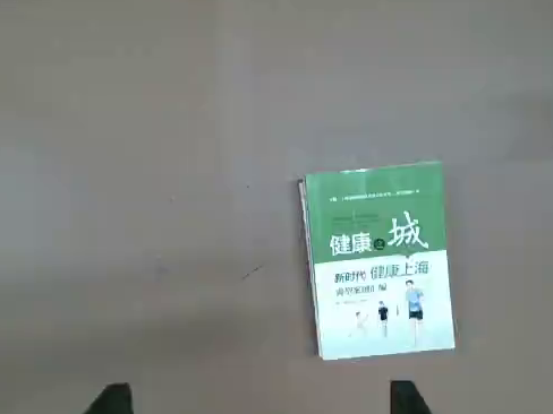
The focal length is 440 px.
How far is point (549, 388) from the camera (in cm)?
61.6
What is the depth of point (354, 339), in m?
0.562
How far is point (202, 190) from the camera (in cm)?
58.7
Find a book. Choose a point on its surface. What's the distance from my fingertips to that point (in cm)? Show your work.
Where the fingertips would meet: pixel (265, 383), depth ≈ 15.6 cm
Book: pixel (372, 220), depth ≈ 55.4 cm
Forward = object depth - fingertip depth = 55.4 - 15.6 = 39.8 cm
Right of the fingertips ≈ 11.3 cm
Down from the fingertips ≈ -6.8 cm
Straight-line distance = √(forward² + right² + down²) = √(39.8² + 11.3² + (-6.8)²) = 41.9 cm
